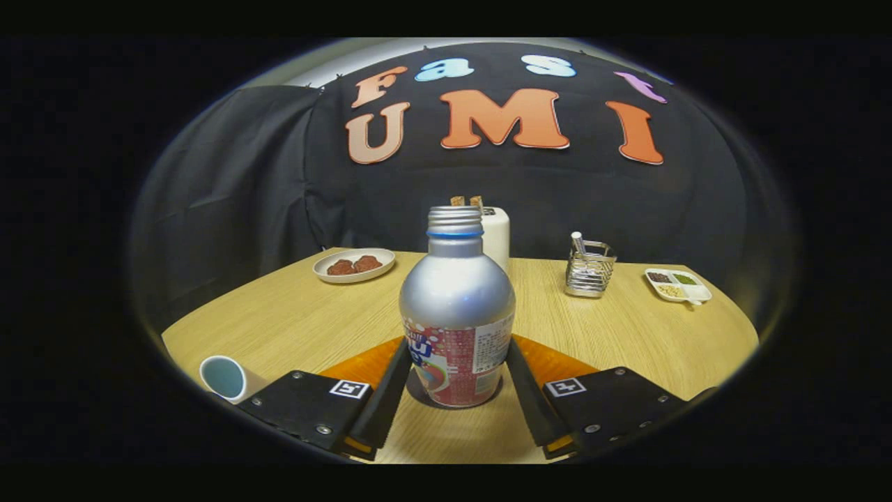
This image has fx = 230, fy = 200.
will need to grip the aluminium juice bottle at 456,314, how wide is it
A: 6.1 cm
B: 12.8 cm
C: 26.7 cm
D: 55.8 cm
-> A
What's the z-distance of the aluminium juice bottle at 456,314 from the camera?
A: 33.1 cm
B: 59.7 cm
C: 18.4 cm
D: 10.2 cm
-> D
